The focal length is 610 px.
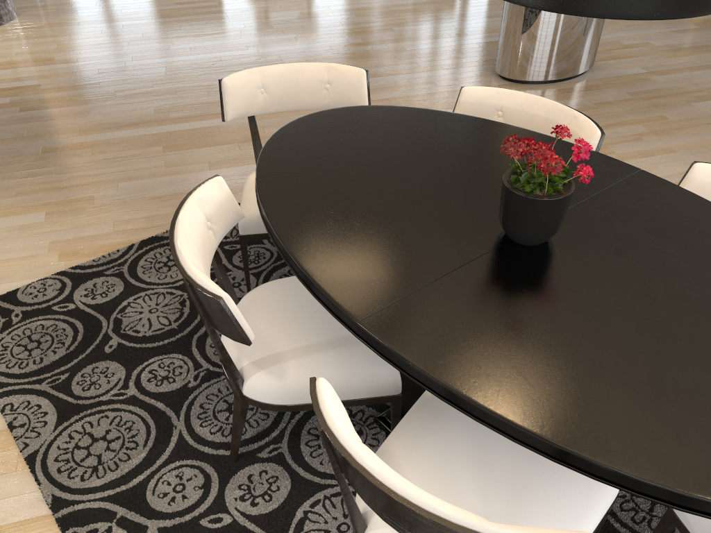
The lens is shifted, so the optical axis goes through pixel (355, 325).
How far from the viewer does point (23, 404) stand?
225 cm

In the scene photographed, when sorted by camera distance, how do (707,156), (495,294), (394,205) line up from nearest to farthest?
(495,294)
(394,205)
(707,156)

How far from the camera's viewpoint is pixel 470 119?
2294 millimetres

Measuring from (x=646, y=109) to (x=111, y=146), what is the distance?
3570 mm

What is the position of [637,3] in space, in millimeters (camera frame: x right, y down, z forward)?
(482, -552, 1050)

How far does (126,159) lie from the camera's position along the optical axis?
3690 millimetres

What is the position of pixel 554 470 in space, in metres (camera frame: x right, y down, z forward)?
(0.50, 0.36, 1.53)

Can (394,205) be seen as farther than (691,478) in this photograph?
Yes

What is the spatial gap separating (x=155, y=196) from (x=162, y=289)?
2.86 feet

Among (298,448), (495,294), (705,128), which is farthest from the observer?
(705,128)

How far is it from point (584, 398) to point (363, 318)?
0.52m

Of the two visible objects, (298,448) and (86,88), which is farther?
(86,88)

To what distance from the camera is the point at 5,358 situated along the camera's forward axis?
2426 mm

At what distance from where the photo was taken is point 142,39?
5.34 m

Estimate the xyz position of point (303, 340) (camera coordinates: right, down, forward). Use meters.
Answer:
(-0.16, 0.05, 1.88)

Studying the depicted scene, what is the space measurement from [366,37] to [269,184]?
4.01m

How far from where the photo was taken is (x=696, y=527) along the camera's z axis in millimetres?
1491

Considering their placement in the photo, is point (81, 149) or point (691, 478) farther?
point (81, 149)

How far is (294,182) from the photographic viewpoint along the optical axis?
6.39 ft

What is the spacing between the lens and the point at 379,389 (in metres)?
1.83

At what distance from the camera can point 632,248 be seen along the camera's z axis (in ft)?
5.50

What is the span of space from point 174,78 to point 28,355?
9.77 feet

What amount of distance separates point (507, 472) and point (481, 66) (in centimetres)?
413
